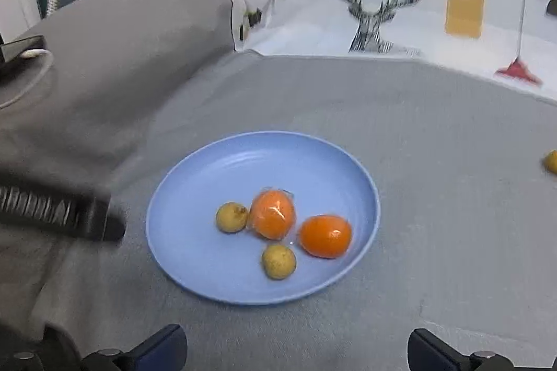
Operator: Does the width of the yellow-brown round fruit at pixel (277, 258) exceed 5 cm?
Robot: no
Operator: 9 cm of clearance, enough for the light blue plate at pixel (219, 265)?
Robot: no
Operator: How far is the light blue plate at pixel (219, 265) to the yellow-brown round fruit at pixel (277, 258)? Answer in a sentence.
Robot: Taking depth into account, the light blue plate at pixel (219, 265) and the yellow-brown round fruit at pixel (277, 258) are 5.3 cm apart.
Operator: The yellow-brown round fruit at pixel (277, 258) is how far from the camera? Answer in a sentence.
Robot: The distance between the lens and the yellow-brown round fruit at pixel (277, 258) is 29.1 cm.
